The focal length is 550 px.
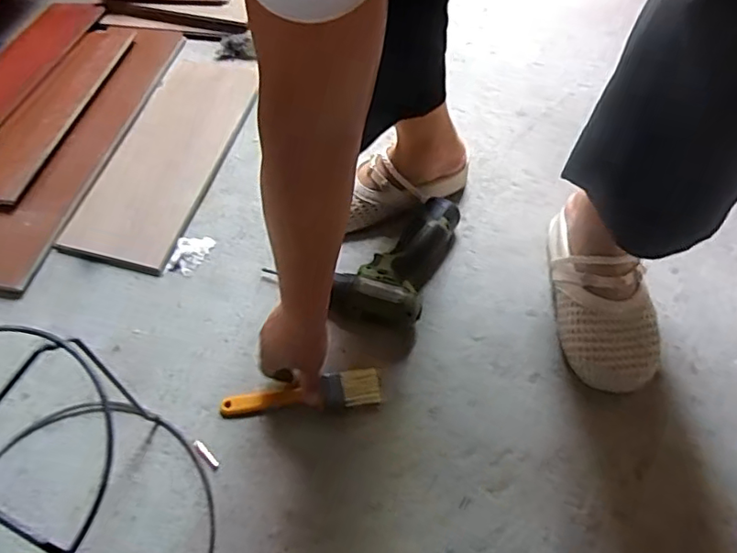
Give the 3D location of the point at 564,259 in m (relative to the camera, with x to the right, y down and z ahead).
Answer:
(0.232, -0.024, 0.697)

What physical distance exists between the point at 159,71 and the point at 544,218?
722 millimetres

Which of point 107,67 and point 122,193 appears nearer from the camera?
point 122,193

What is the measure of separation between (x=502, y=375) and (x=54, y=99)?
2.783 ft

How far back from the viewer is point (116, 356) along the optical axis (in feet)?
2.164

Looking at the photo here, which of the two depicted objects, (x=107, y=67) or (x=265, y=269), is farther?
(x=107, y=67)

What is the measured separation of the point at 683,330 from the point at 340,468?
1.446ft

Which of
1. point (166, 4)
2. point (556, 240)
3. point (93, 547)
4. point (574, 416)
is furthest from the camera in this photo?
point (166, 4)

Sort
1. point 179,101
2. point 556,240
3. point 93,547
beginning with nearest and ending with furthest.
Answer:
point 93,547 < point 556,240 < point 179,101

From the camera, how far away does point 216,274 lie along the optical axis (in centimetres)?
73.9

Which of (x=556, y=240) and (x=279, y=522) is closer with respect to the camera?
(x=279, y=522)

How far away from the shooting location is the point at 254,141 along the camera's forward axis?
2.818 ft

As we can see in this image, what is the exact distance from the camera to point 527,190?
0.809 metres

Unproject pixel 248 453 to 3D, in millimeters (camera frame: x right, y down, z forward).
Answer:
(-133, 191, 613)

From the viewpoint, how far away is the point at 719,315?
724 millimetres

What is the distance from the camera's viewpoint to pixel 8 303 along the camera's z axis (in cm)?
70.2

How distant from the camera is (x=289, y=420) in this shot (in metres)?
0.636

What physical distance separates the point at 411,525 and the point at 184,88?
0.783 m

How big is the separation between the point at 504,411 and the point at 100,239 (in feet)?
1.896

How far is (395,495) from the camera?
1.978 ft

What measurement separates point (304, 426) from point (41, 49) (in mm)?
882

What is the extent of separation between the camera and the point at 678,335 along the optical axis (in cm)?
71.3

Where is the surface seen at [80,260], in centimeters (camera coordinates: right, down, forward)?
(-40.2, -2.2, 73.5)
